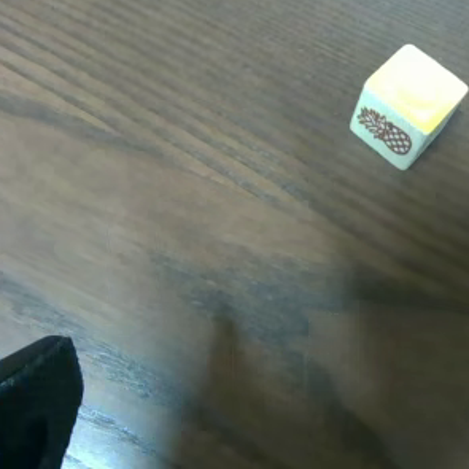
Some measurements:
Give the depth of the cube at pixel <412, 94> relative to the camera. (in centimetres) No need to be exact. Approximately 18 centimetres.
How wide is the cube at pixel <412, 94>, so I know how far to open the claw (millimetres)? Approximately 40 millimetres.
